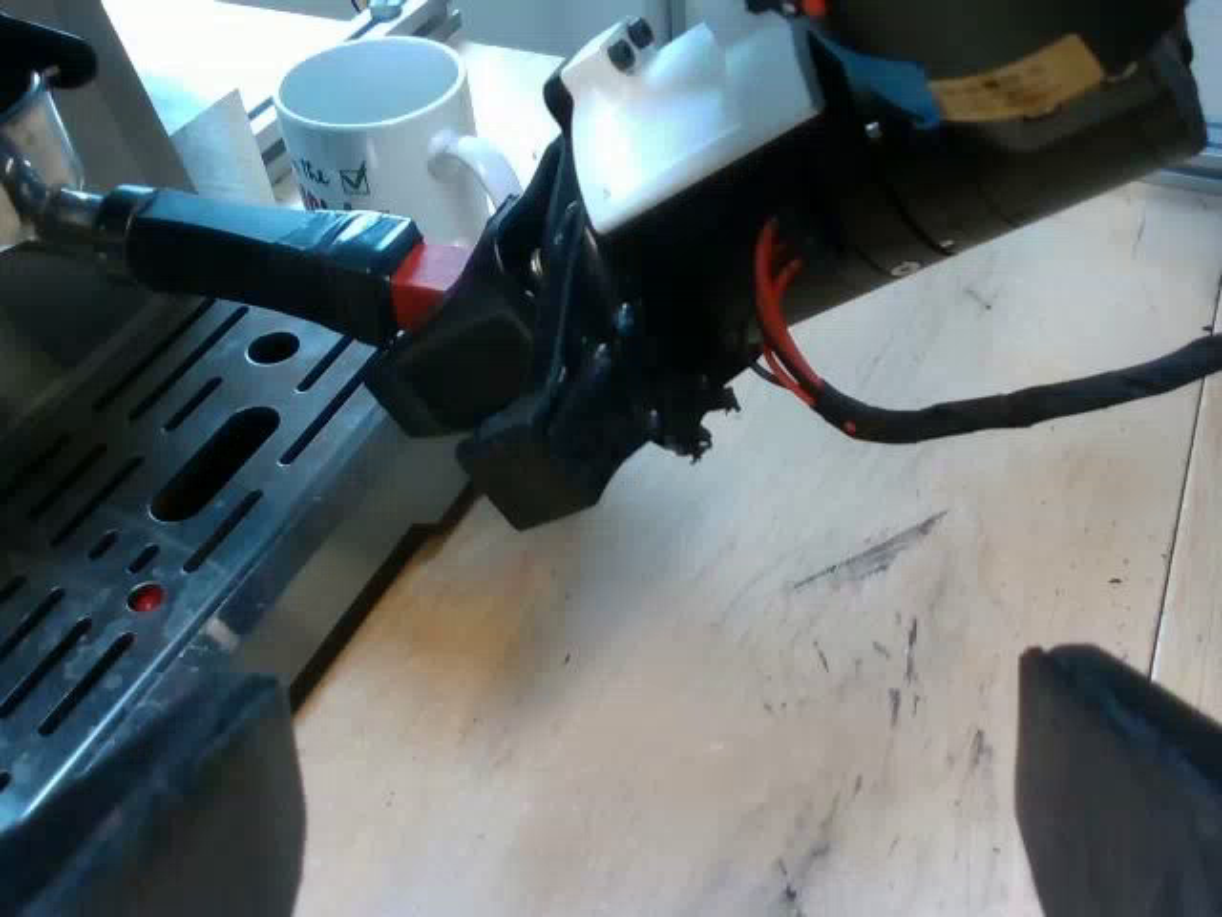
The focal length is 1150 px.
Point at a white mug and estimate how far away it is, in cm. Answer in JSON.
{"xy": [388, 161], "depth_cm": 47.1}
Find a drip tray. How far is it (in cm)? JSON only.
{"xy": [205, 501], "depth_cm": 37.9}
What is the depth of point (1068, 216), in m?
0.551
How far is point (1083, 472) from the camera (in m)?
0.435
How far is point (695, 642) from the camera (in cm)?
39.0
